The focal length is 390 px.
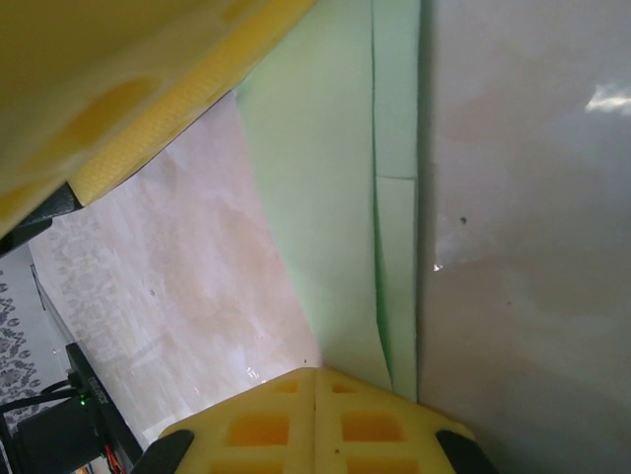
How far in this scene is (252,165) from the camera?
9.0cm

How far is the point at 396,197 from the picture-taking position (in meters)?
0.063

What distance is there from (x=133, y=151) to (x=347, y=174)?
0.037m

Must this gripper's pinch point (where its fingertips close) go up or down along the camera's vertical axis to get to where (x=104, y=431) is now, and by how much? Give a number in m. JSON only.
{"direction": "down", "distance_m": 0.130}

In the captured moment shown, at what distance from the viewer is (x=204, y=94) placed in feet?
0.204

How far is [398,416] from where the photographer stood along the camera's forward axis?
0.068m

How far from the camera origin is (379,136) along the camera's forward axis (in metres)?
0.063

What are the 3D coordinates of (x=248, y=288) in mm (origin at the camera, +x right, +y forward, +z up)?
(-18, 107, -13)

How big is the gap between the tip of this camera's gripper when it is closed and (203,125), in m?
0.072

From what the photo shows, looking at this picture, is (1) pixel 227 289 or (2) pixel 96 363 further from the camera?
(2) pixel 96 363

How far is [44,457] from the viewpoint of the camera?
32.0 cm

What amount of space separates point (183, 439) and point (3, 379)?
687mm

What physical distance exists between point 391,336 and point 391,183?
0.029 m

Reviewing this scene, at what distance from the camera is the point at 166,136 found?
0.067 meters

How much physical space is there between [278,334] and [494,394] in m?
0.056

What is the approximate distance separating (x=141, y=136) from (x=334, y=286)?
0.046m

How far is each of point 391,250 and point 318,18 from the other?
41 millimetres

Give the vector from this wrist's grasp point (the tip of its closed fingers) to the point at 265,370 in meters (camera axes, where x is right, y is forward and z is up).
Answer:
(-0.015, 0.020, -0.002)

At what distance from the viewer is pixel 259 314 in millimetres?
107

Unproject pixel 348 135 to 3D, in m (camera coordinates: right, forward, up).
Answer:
(0.006, 0.067, 0.018)

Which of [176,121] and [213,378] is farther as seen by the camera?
[213,378]

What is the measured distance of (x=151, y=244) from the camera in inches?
6.07

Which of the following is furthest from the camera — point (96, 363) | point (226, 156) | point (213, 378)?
point (96, 363)

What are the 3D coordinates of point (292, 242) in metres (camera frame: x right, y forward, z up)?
(-0.005, 0.087, 0.000)

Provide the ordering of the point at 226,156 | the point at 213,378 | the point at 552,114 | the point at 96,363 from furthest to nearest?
the point at 96,363 > the point at 213,378 > the point at 226,156 > the point at 552,114

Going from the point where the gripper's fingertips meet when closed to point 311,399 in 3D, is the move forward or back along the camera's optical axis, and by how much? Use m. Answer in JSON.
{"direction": "back", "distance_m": 0.020}

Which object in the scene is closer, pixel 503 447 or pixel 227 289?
pixel 503 447
